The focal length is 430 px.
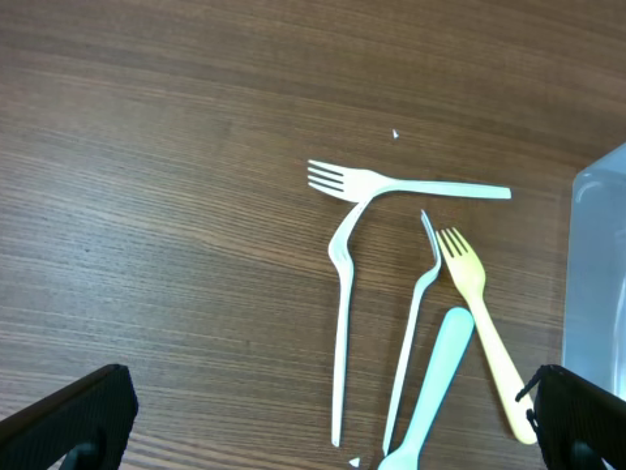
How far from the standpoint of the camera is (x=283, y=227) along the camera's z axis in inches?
12.26

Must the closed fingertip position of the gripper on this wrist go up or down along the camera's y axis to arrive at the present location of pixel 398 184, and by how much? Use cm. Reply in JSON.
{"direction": "up", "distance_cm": 7.3}

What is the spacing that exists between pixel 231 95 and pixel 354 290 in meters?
0.18

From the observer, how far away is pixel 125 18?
34.8 centimetres

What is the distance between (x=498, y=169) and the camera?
34.0cm

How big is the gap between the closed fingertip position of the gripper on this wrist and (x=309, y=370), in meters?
0.20

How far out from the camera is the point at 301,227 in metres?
0.31

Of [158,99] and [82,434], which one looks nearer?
[82,434]

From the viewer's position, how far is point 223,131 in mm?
328

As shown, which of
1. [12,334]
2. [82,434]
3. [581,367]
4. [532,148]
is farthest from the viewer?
[532,148]

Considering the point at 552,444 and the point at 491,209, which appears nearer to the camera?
the point at 552,444

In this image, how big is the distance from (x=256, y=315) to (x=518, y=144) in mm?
256

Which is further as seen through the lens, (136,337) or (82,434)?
(136,337)

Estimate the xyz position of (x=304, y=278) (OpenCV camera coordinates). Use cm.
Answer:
(-0.6, 3.1, 30.2)

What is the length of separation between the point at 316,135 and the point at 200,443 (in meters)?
0.23

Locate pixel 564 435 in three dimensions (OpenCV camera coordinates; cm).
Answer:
(5.0, 4.0, 8.1)

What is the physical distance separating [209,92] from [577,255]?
0.32 metres

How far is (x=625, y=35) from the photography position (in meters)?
0.39

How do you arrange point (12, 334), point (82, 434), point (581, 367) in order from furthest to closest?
1. point (581, 367)
2. point (12, 334)
3. point (82, 434)

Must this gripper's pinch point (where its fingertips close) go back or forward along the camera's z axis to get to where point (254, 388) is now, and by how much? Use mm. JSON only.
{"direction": "forward", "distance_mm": 185}

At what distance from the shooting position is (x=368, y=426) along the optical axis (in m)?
0.28

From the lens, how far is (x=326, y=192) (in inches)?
12.64

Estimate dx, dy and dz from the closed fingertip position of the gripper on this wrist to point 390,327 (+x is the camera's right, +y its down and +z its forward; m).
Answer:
(0.051, 0.031, 0.203)

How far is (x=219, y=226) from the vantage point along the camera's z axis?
0.31 m

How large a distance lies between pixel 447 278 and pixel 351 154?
0.395 feet

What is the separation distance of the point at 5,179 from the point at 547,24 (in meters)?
0.47

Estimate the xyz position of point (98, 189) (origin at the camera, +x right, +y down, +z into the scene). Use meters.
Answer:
(-0.151, -0.032, 0.308)
